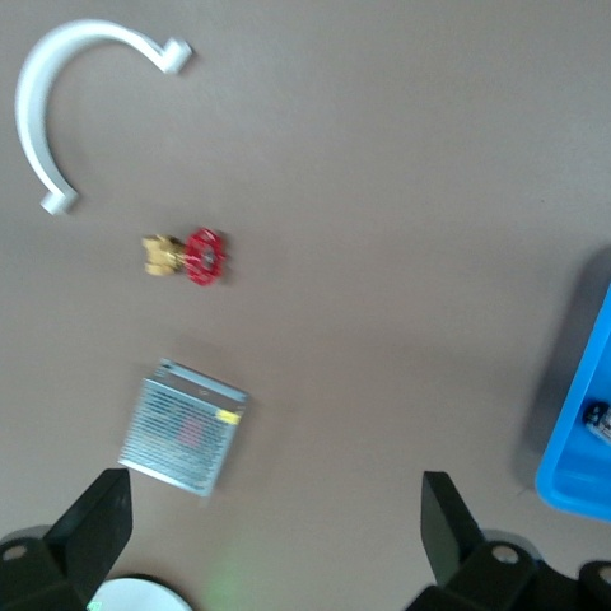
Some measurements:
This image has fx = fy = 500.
> To group a napkin with the white curved strip, which side of the photo, right or left, should it be placed on?
left
> For a vector drawn from the electrolytic capacitor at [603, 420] to the white curved strip in image coordinates, does its horizontal component point right or left?
left
> If a hook dragged the electrolytic capacitor horizontally until it reached the nearer side edge of the picture, would it move left or right?
right
> A curtain is lowered over the photo from its top edge. Which of the electrolytic capacitor or the white curved strip gets covered first?
the white curved strip
